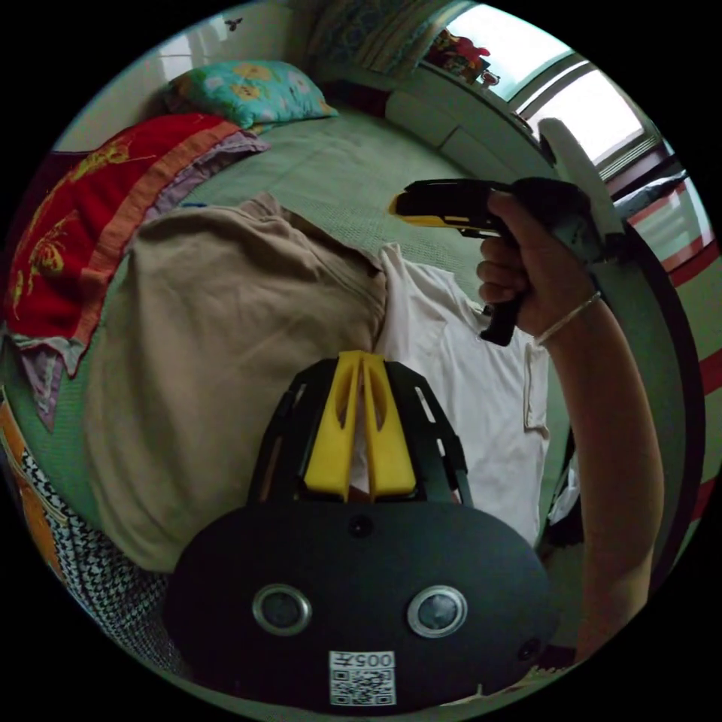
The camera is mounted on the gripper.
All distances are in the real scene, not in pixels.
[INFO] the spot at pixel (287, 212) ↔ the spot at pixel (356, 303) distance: 15.4 cm
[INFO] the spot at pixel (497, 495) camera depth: 34.3 cm
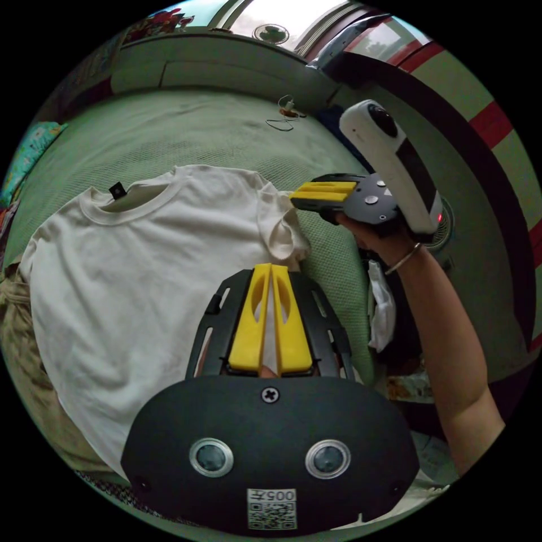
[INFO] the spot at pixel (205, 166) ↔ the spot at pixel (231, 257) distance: 22.5 cm
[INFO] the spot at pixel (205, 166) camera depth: 28.5 cm
